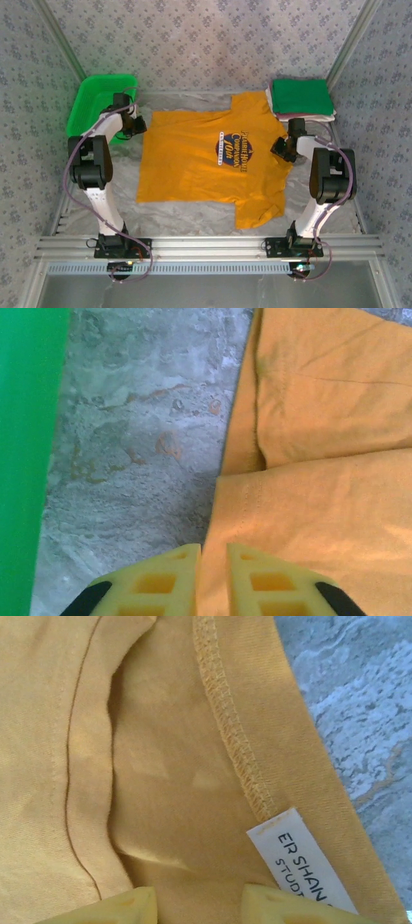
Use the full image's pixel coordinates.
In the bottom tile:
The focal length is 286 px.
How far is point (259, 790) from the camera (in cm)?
8.3
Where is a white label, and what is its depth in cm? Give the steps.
Pixel: (303, 860)
Edge pixels: (279, 886), (325, 858)
Size in pixels = sqrt((325 - 279)^2 + (886 - 858)^2) = 54 px
Physical size: about 1.6 cm
Distance = focal length * physical size / size in pixels = 286 * 1.6 / 54 = 8.5 cm
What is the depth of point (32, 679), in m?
0.10
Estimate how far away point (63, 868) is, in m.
0.10
